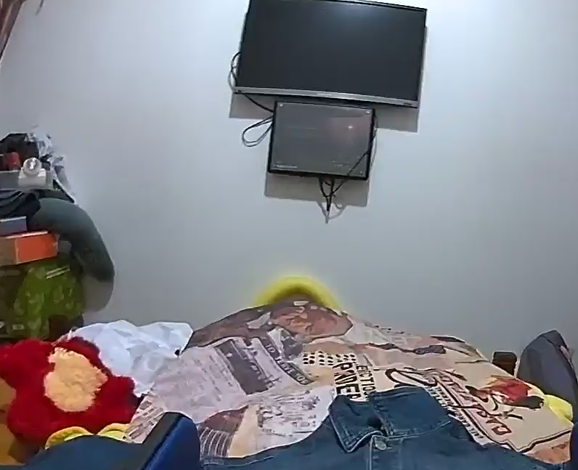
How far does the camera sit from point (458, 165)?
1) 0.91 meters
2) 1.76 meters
2
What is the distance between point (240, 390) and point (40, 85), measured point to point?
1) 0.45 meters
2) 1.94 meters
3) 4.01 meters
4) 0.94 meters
2
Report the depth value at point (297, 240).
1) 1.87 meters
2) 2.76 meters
1
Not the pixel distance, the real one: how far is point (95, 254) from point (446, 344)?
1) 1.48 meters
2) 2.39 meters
1
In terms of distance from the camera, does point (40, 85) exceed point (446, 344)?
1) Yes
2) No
1
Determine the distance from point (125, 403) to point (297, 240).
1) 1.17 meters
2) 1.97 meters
1
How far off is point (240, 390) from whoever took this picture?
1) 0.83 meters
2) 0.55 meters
1
